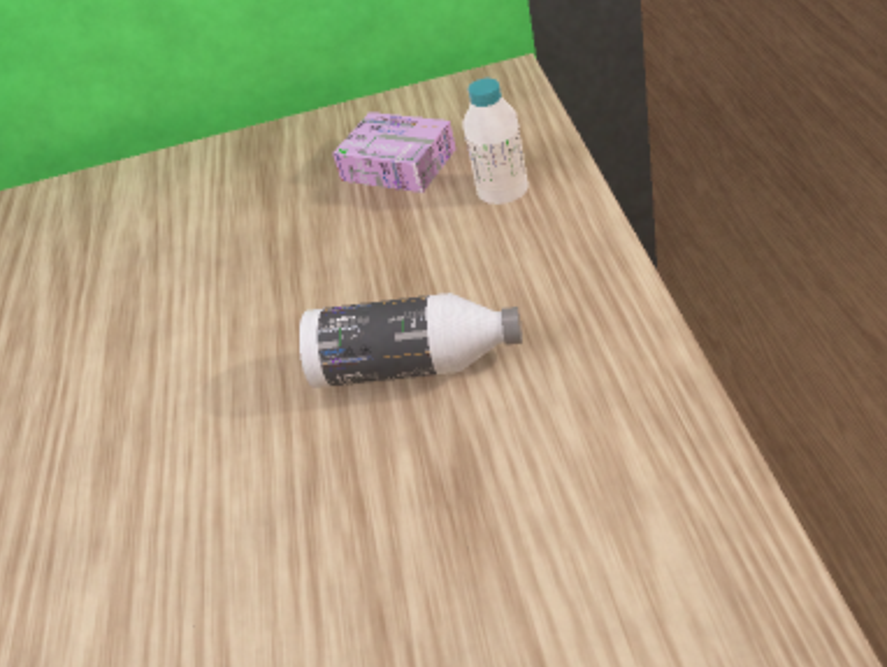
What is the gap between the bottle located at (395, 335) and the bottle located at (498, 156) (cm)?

18.0

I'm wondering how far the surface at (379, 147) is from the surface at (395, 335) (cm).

30.9

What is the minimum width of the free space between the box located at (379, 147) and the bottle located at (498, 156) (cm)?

5.3

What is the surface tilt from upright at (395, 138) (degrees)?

90

